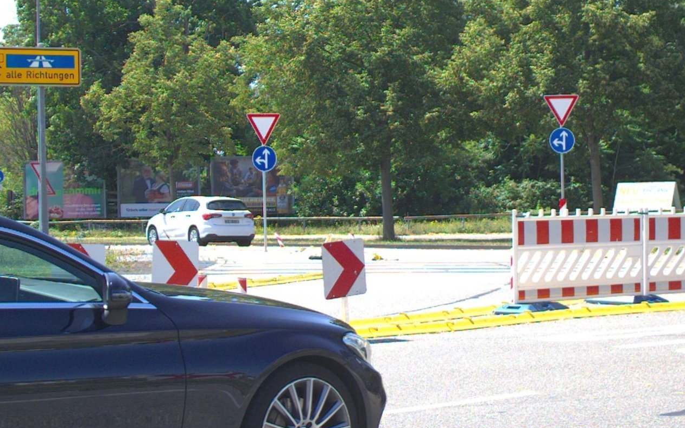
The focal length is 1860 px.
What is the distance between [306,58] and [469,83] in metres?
5.40

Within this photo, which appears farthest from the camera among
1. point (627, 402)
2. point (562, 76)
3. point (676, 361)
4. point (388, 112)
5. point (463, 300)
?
point (388, 112)

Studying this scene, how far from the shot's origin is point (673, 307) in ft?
65.9

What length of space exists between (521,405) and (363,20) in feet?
161

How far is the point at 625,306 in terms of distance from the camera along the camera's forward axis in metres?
19.4

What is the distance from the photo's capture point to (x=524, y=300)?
70.9ft

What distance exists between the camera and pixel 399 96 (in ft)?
196

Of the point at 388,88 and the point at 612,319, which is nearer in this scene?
the point at 612,319

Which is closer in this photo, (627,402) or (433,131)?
(627,402)

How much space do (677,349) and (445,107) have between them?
4364 cm

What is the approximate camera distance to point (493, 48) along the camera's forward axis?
56.0m

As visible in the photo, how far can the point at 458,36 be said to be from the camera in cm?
6184

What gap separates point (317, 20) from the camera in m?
59.7

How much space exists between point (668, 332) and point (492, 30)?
4131cm

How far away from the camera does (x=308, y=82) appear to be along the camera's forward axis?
62.1 meters

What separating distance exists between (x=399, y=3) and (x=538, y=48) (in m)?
6.24

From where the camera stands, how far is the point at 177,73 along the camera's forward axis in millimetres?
67209

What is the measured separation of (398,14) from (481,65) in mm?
8080

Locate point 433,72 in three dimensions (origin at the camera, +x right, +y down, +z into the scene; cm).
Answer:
(295, -452, 5982)

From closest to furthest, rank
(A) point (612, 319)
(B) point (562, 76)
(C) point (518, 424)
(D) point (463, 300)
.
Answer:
(C) point (518, 424)
(A) point (612, 319)
(D) point (463, 300)
(B) point (562, 76)

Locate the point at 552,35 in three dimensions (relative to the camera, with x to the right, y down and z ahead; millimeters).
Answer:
(6459, -5454, 57395)

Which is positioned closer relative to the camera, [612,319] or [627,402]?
[627,402]

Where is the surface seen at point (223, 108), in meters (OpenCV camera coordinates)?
(-4.25, -3.73, 66.21)
